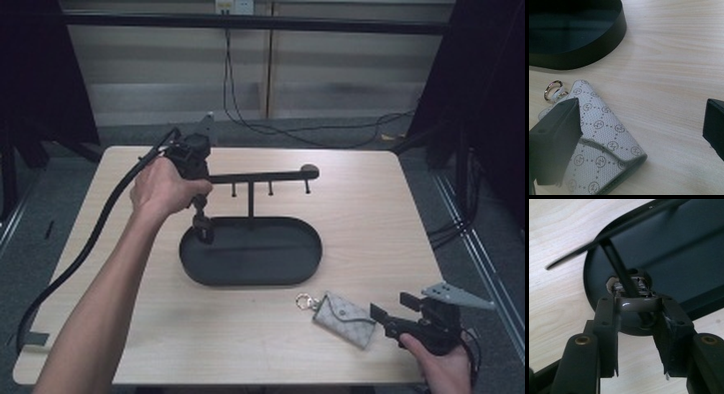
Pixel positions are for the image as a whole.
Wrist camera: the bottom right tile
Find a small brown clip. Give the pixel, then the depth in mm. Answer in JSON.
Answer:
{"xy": [637, 304], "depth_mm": 103}

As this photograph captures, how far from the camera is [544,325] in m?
0.265

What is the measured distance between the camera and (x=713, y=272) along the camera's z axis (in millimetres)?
265

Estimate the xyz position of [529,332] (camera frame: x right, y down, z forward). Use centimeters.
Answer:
(-13.9, 5.2, 26.5)

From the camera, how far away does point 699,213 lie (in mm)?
248

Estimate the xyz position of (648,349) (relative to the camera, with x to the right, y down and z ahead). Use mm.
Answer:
(32, 78, 283)

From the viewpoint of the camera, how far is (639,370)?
0.947ft

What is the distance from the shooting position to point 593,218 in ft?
0.794

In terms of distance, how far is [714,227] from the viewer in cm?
25.3

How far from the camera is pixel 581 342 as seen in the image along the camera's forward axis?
0.229ft

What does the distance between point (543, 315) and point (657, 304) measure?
8.18 inches

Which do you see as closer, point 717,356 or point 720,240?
point 717,356

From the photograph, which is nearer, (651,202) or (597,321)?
(597,321)

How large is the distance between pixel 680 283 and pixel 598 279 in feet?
0.366

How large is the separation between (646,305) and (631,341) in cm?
18.6

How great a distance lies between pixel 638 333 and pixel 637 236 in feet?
0.433

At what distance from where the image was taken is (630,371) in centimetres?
28.8

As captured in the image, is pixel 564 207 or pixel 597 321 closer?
pixel 597 321
